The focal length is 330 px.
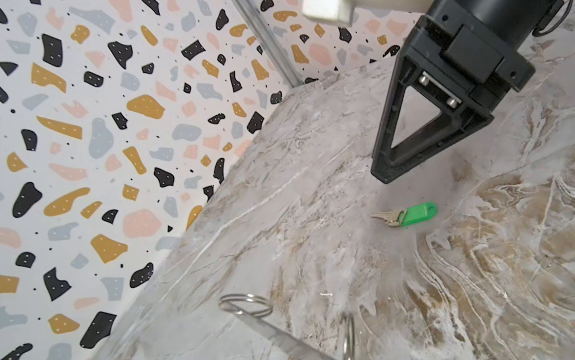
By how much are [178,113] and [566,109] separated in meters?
0.67

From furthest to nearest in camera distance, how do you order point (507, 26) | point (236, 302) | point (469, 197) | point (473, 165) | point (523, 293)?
point (236, 302) > point (473, 165) > point (469, 197) > point (523, 293) > point (507, 26)

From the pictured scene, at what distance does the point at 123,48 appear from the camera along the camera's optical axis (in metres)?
0.67

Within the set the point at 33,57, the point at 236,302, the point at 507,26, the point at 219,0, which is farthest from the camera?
the point at 219,0

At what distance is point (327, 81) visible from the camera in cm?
76.2

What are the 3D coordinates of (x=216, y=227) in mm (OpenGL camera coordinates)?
(-115, -80, -606)

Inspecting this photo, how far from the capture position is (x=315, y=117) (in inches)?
26.45

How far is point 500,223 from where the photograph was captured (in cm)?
27.8

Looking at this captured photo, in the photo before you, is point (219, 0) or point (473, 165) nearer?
point (473, 165)

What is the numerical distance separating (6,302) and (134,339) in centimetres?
18.6

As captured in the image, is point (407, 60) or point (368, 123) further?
point (368, 123)

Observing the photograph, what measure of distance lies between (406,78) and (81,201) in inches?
23.30

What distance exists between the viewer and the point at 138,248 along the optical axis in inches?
26.22

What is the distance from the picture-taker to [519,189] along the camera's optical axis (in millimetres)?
287

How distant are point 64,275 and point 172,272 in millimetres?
159

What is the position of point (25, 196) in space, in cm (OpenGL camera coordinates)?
(-37.9, -2.5, -57.7)

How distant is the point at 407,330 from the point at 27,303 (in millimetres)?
567

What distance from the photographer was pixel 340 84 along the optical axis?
0.71m

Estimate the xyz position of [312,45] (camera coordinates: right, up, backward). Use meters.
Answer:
(0.069, 0.309, -0.827)

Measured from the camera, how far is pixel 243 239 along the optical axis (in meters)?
0.53

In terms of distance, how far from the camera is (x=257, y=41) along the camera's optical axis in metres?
0.86

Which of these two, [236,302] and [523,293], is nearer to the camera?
[523,293]

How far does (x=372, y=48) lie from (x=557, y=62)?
0.43 m
